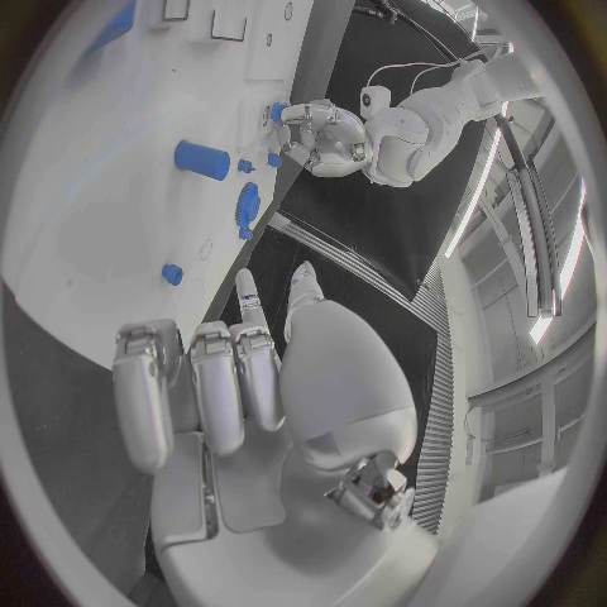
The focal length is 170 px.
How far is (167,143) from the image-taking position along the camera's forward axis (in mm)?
74

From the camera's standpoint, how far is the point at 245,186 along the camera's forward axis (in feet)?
0.77

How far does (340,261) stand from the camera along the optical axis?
1.23 metres

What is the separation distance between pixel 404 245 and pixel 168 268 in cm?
134.4

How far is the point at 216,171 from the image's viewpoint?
0.09 metres

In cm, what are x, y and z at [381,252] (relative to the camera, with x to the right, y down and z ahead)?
(62.7, -30.8, 117.1)

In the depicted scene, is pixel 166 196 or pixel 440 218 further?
pixel 440 218

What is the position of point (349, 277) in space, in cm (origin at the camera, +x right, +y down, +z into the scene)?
(37.4, -15.0, 118.9)

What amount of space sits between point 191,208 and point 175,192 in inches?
1.12

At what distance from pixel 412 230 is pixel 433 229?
0.15 m

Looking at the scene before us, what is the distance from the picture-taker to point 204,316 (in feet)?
0.84

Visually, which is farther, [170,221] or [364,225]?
[364,225]

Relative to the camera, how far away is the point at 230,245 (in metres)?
0.27

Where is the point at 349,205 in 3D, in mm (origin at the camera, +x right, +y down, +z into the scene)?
(347, -524, 1038)

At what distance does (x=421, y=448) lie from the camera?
879 mm

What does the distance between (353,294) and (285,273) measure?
48.3 cm

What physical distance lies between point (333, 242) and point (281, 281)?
46.6 centimetres

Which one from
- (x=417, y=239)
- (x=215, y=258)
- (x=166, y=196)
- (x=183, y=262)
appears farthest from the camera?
(x=417, y=239)

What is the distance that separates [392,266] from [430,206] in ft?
1.53

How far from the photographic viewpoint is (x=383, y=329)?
1.12 meters

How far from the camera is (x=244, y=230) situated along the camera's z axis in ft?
0.91

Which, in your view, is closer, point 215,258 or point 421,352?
point 215,258

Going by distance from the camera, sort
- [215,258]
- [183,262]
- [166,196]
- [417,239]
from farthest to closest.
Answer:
[417,239]
[215,258]
[183,262]
[166,196]
